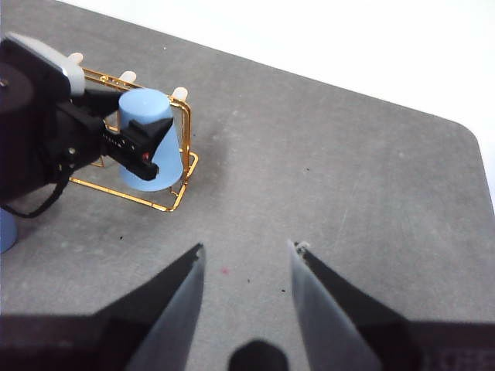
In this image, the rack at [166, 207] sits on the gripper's left.
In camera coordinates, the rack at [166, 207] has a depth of 54.4 cm.
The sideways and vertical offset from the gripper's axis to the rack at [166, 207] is 13.5 cm left and 15.8 cm down.
